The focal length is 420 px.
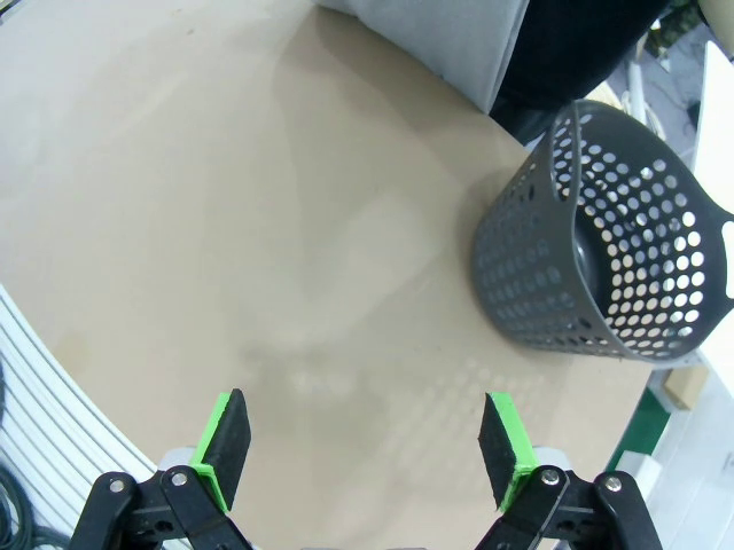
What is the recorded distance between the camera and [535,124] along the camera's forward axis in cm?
54.8

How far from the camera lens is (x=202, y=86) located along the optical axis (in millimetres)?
447

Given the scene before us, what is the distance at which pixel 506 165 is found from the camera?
50.8 centimetres

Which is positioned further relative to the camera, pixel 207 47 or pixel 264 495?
pixel 207 47

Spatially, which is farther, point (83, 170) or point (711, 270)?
point (83, 170)

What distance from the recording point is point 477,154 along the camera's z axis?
50.2cm

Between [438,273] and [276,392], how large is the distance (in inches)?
8.44

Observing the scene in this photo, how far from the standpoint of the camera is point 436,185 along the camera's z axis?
1.571ft

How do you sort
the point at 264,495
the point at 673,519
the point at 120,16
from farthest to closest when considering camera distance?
1. the point at 673,519
2. the point at 120,16
3. the point at 264,495

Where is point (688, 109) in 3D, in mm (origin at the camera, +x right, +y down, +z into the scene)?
(1998, -1103, 1853)

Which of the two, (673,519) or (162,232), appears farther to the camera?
(673,519)

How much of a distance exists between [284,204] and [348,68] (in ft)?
0.704

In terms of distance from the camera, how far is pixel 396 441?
16.14 inches

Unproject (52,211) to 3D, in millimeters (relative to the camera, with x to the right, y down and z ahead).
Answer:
(-365, -87, 379)

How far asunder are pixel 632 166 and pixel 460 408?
12.40 inches

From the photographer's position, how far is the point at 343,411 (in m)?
0.405

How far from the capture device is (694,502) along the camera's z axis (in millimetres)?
1003

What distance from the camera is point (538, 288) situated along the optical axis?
1.078 feet

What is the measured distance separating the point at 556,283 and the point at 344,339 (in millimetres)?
215

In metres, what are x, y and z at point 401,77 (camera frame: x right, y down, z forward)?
(0.046, -0.279, 0.505)

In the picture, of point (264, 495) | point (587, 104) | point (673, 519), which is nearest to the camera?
point (587, 104)

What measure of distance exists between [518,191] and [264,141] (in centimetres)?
28.5

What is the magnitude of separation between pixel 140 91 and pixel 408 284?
411 mm
